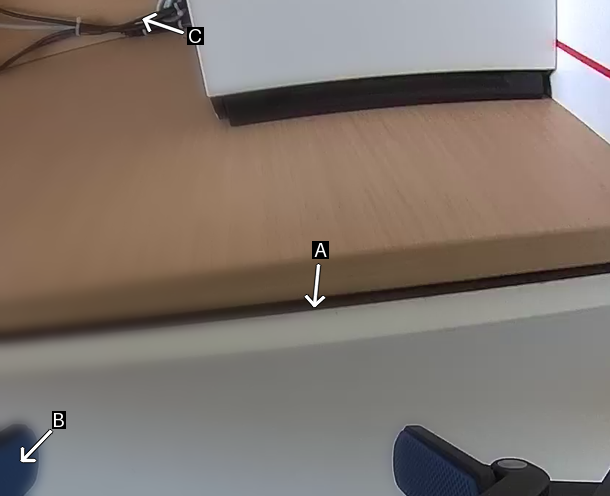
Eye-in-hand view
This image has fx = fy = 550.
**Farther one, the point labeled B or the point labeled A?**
the point labeled A

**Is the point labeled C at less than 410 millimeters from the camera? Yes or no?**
no

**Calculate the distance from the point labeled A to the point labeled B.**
115 millimeters

